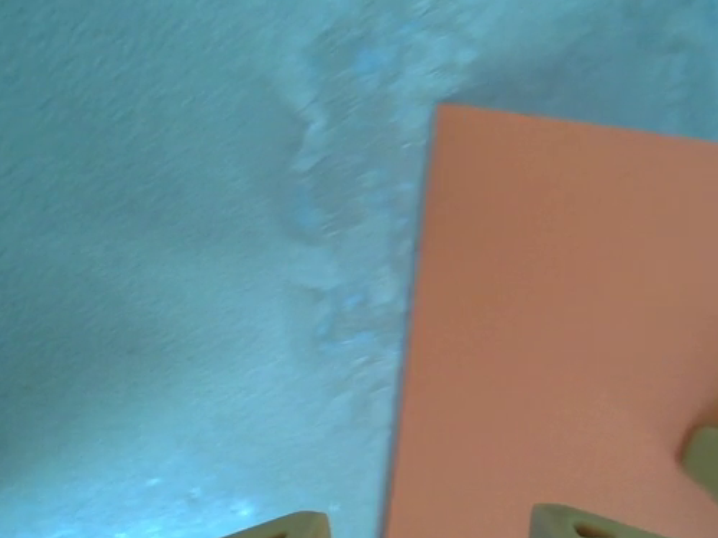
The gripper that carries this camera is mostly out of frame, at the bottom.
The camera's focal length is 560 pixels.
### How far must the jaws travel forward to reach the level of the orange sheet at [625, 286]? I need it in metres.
The orange sheet at [625, 286]: 0.084 metres.

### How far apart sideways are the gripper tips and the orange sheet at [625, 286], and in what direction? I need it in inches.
Maybe 2.3 inches to the right.

